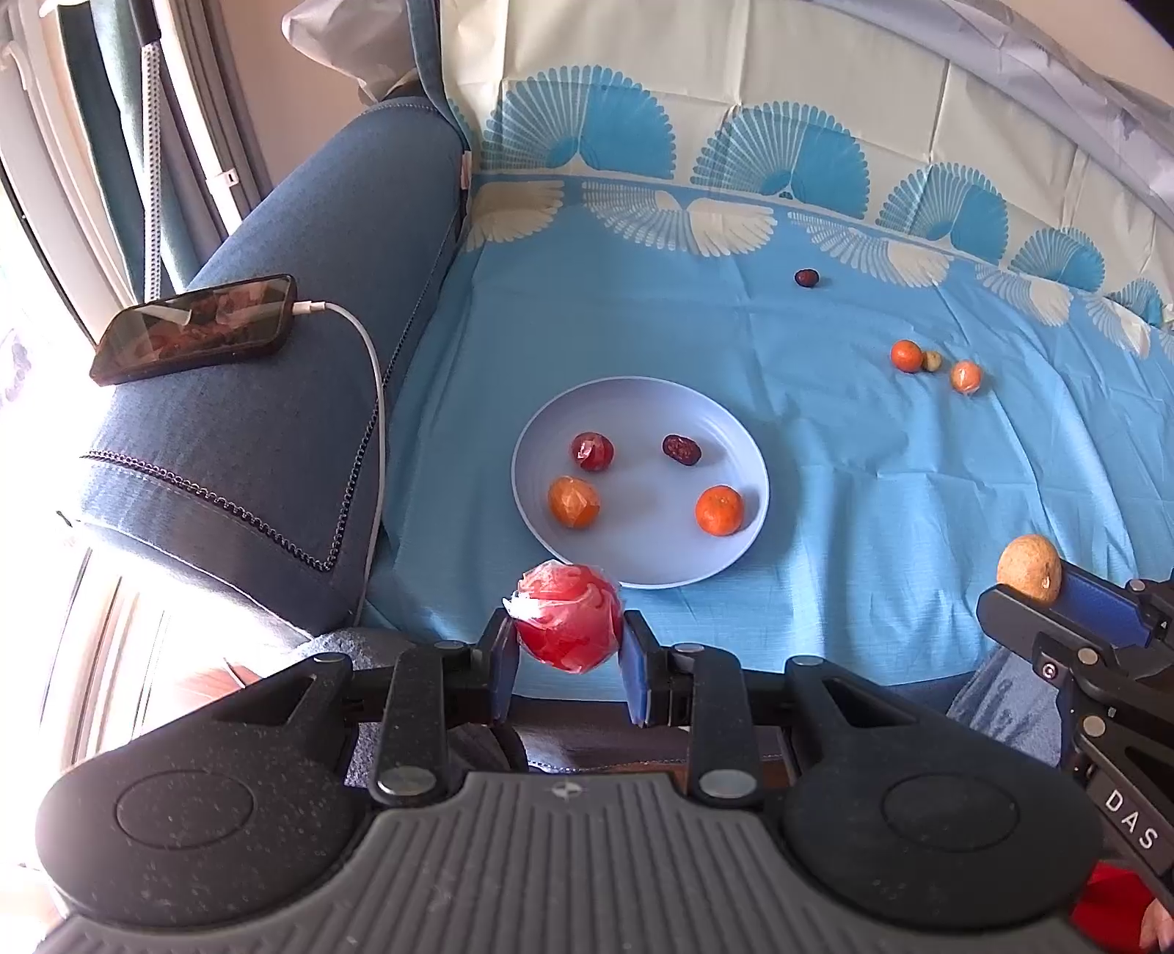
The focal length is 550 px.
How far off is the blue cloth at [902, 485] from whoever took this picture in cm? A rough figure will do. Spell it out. Forty-three centimetres
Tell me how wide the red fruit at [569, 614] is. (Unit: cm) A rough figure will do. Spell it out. Three centimetres
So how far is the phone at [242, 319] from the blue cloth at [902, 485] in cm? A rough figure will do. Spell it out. Fifty-five centimetres
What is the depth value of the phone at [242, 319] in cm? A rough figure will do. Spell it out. Thirty centimetres
